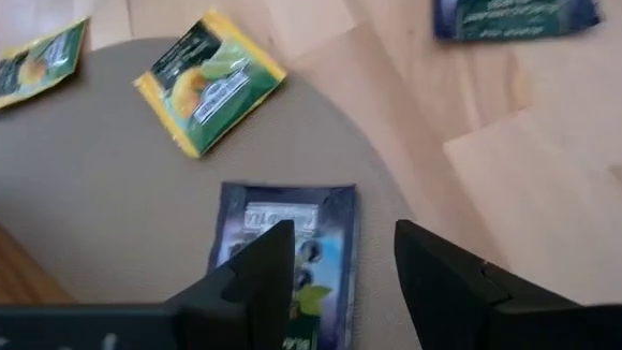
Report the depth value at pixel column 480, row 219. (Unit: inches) The estimated depth of pixel column 480, row 219 from the camera is 5.1in.
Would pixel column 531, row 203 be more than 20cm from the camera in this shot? nope
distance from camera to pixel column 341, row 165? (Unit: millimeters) Along the camera's viewing axis, pixel column 341, row 165 is 153mm out.
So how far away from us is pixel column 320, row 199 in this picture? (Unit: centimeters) The estimated depth of pixel column 320, row 199 from the camera is 14.6cm.
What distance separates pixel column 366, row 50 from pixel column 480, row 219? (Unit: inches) Going straight from pixel column 366, row 50 to pixel column 480, row 219 covers 3.8in.
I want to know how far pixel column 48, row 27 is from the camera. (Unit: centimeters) Measured from the camera, pixel column 48, row 27 is 26.5cm away.
